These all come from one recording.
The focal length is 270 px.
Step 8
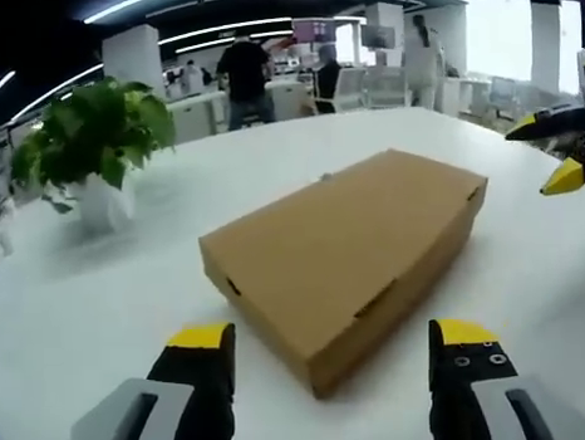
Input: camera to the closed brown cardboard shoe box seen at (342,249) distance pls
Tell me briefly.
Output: Roughly 0.20 metres.
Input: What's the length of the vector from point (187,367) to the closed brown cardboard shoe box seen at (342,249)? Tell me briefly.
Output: roughly 0.15 metres
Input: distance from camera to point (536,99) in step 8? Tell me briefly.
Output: Close to 2.48 metres.
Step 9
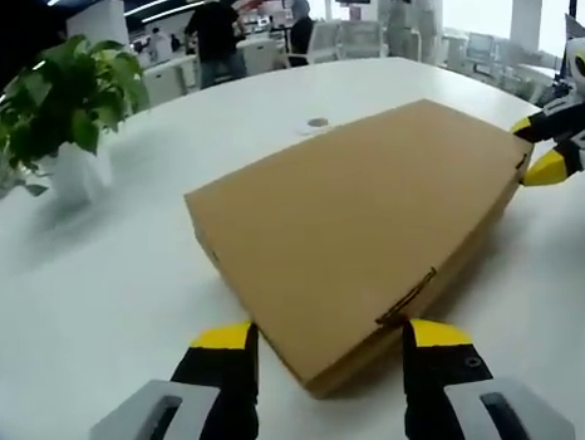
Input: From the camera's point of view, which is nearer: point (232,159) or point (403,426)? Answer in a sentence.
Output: It looks like point (403,426) is nearer.
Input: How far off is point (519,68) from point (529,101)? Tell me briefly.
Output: About 0.32 metres apart.
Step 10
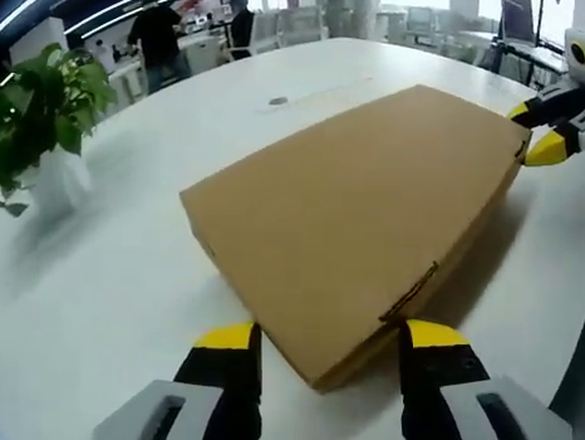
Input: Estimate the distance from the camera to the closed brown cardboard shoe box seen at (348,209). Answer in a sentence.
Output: The camera is 0.14 metres from the closed brown cardboard shoe box seen at (348,209).
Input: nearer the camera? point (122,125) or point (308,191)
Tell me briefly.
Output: point (308,191)
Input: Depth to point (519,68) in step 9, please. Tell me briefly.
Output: Somewhere near 1.38 metres.
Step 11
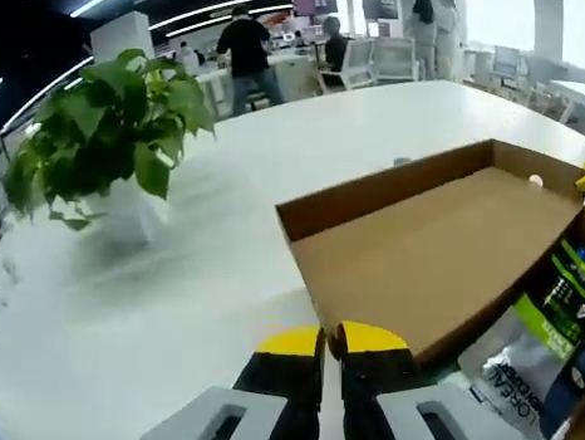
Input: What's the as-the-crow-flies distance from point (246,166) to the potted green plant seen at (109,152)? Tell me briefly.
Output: Somewhere around 0.31 metres.
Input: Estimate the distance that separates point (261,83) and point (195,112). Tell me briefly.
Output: ~2.40 metres
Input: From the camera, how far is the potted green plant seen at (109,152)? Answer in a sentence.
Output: That's 0.27 metres.
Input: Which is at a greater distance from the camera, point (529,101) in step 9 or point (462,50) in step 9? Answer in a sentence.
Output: My answer is point (462,50) in step 9.
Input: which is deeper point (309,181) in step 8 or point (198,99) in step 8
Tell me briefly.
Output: Probably point (198,99) in step 8.
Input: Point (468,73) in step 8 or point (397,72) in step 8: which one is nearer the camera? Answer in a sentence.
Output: Point (397,72) in step 8 sits closer.
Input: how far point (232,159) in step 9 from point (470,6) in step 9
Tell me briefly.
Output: About 5.59 metres.
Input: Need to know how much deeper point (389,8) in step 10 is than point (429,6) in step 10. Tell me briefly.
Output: Approximately 0.68 metres.
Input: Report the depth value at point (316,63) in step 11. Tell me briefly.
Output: Close to 2.62 metres.
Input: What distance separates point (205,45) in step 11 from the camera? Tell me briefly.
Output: About 5.07 metres from the camera.
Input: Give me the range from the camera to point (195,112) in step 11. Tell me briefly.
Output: 0.39 metres or so.
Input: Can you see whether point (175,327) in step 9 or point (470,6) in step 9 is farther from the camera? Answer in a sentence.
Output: Point (470,6) in step 9 lies farther out.
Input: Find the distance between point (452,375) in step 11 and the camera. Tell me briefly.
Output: Depth: 0.14 metres.
